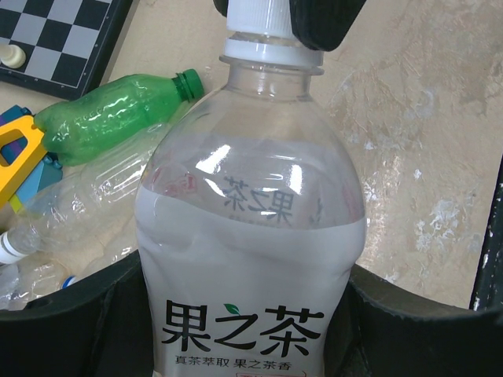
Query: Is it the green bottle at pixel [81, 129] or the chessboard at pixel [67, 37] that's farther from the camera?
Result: The chessboard
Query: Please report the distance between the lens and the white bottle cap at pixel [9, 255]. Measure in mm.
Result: 295 millimeters
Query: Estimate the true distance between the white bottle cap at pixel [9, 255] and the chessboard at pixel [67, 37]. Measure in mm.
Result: 245 millimeters
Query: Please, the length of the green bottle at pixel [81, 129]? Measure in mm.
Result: 161 millimeters
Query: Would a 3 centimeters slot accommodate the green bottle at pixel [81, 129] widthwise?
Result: No
